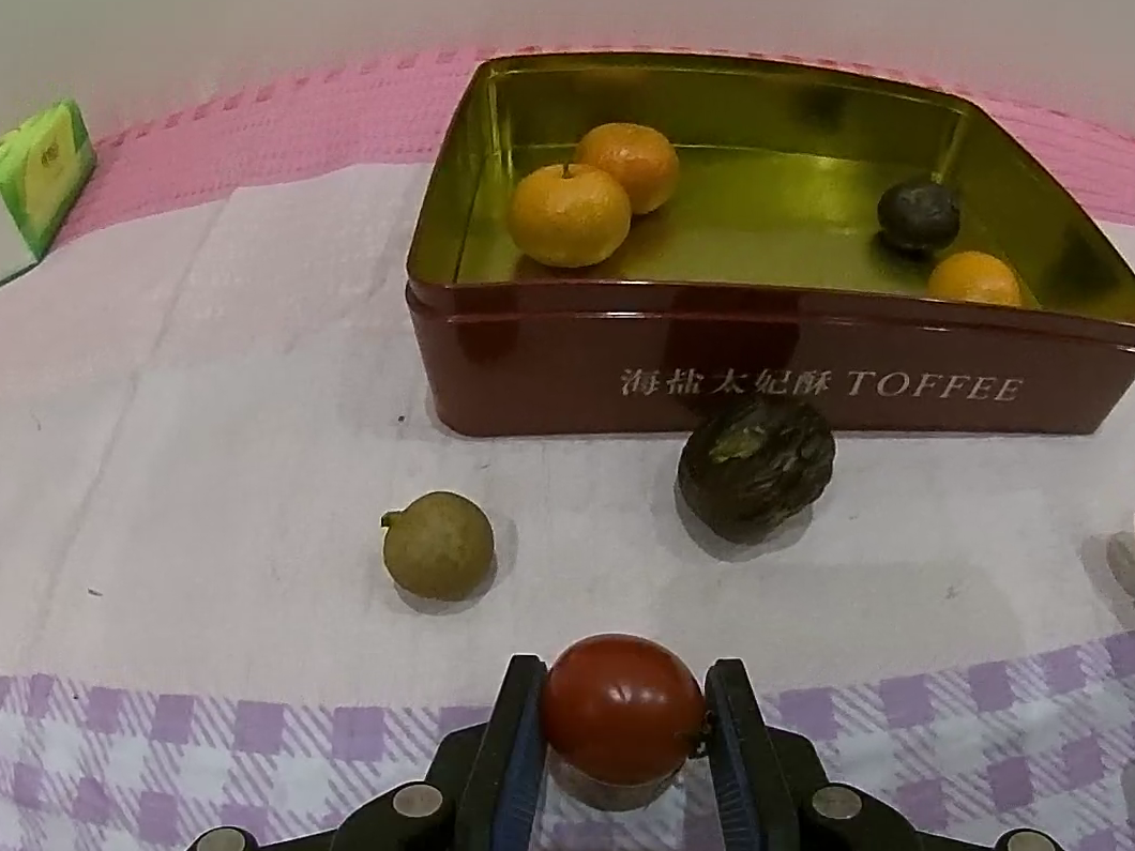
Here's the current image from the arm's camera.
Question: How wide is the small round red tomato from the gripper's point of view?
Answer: 28 mm

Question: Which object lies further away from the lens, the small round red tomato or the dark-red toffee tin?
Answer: The dark-red toffee tin

